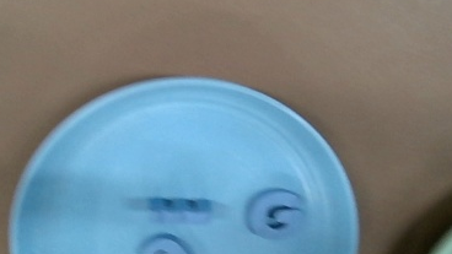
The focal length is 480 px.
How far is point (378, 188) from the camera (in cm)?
29.5
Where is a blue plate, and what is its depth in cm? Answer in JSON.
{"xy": [183, 217], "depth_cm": 28.8}
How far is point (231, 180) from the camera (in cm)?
28.5
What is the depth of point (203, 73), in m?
0.271
